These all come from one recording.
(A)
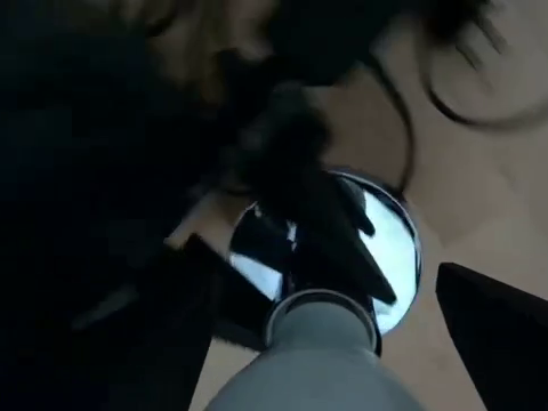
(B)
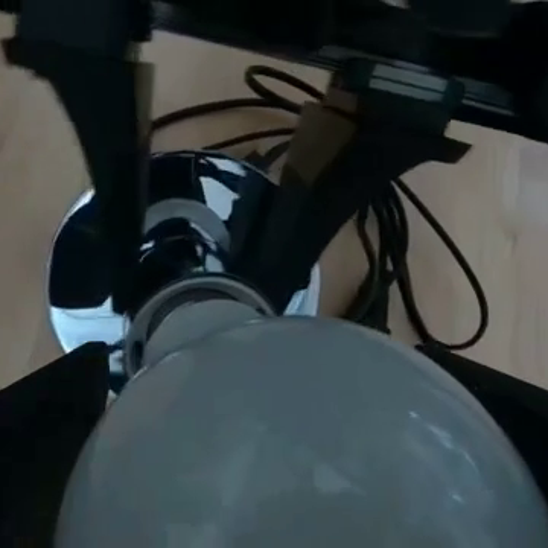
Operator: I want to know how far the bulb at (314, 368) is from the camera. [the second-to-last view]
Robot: 73 mm
